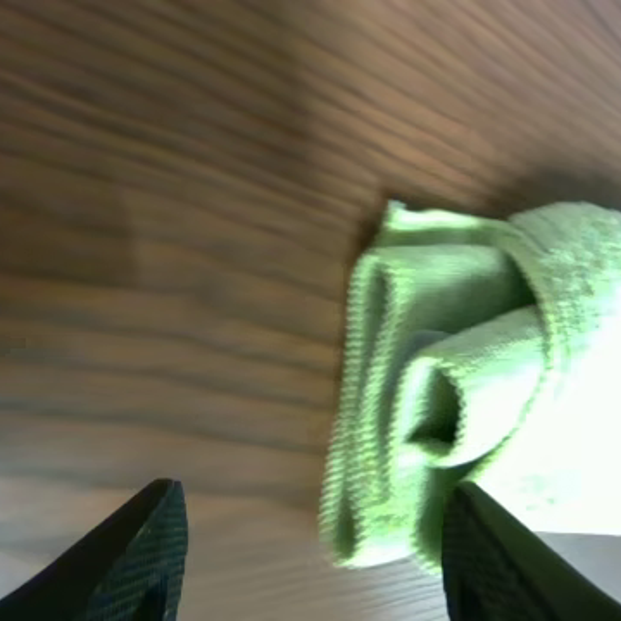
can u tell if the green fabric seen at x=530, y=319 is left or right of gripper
Right
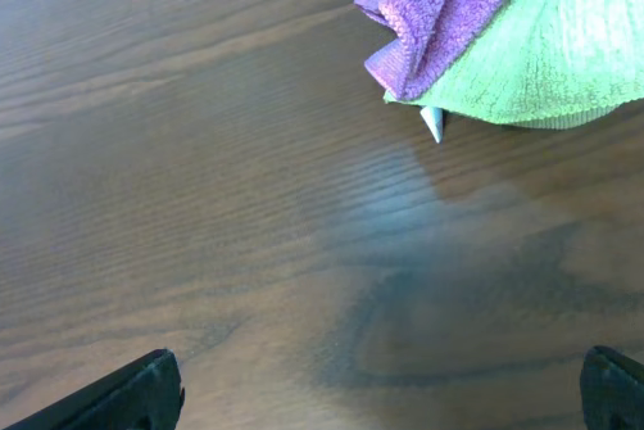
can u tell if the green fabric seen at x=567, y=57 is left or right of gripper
Right
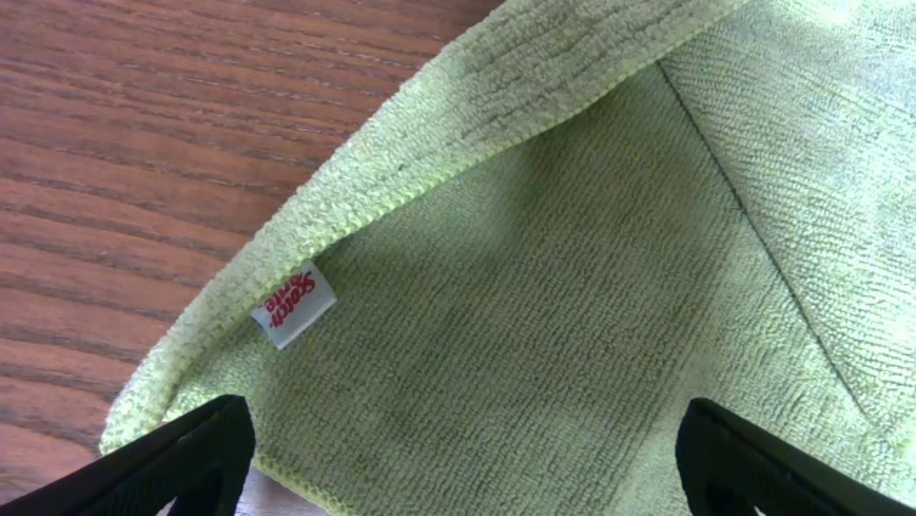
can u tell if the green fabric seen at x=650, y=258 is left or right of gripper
Right
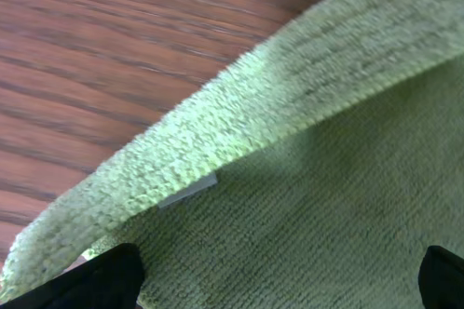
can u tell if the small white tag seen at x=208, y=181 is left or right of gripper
Left
